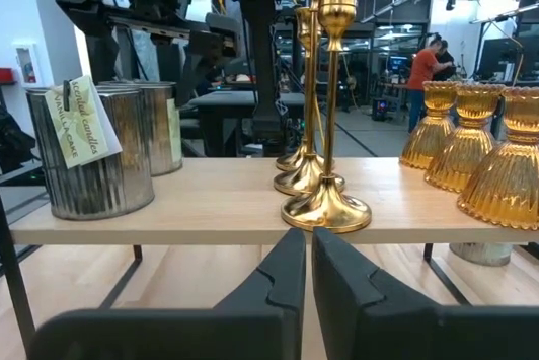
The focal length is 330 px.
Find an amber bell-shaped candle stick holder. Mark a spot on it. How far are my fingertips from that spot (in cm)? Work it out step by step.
Where the fingertips would meet: pixel (310, 239), depth ≈ 10.9 cm
Amber bell-shaped candle stick holder: pixel (511, 197), depth ≈ 23.5 cm
Ahead = object depth - fingertip depth = 23.5 - 10.9 = 12.6 cm
Right of the fingertips ≈ 15.7 cm
Down from the fingertips ≈ -0.9 cm
Straight-line distance = √(ahead² + right² + down²) = √(12.6² + 15.7² + (-0.9)²) = 20.2 cm
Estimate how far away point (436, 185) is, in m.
0.312
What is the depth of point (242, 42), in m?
0.389
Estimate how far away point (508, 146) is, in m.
0.244
